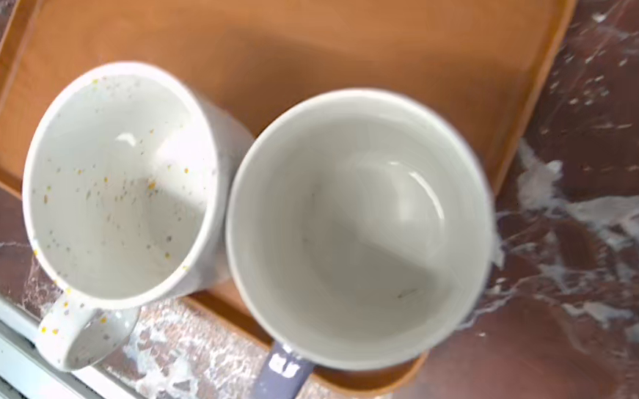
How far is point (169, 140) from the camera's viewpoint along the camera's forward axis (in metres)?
0.27

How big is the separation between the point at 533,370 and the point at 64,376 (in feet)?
0.83

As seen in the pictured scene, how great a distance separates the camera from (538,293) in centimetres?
24.8

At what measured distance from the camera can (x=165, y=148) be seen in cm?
26.7

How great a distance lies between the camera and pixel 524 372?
246 mm

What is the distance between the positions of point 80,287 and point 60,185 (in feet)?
0.16

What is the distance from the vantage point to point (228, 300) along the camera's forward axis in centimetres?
26.6

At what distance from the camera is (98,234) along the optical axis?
224 mm

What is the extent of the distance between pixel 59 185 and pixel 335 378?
0.507 ft

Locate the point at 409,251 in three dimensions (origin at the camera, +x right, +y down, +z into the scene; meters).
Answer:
(0.039, 0.022, 0.248)

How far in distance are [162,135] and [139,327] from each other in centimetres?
10.6

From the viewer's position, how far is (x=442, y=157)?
174 millimetres

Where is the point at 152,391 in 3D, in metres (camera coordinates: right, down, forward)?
(-0.096, 0.102, 0.275)

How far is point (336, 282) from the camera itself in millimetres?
251

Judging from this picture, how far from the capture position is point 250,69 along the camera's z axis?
275 mm

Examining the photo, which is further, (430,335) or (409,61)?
(409,61)

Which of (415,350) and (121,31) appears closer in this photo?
(415,350)

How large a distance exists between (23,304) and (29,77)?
14.1 centimetres

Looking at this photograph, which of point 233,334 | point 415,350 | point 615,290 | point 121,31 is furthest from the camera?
point 121,31

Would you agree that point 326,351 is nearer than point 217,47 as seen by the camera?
Yes

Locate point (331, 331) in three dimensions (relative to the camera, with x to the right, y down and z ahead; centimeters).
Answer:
(0.2, 4.4, 18.8)

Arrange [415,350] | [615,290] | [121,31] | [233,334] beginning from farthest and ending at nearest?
[121,31]
[233,334]
[615,290]
[415,350]

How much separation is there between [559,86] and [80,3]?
0.28 metres
